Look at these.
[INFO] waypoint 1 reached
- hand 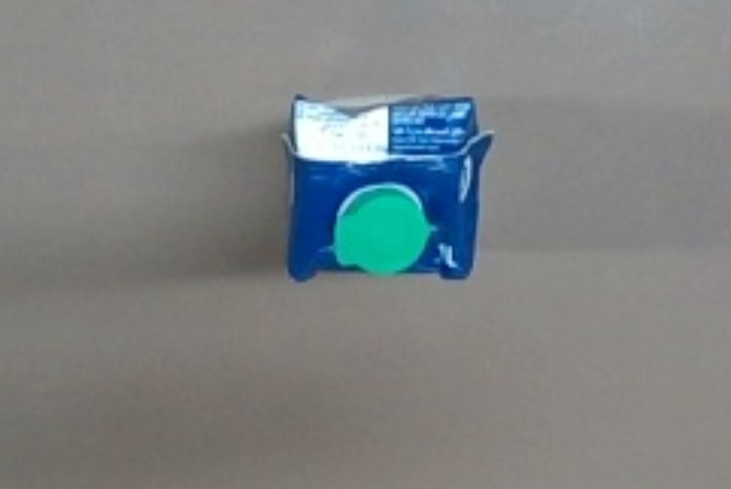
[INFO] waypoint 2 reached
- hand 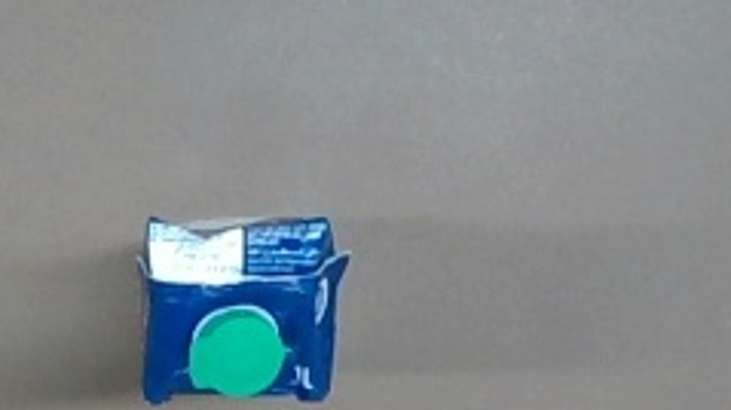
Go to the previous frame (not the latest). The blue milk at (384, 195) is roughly 69 millimetres across.
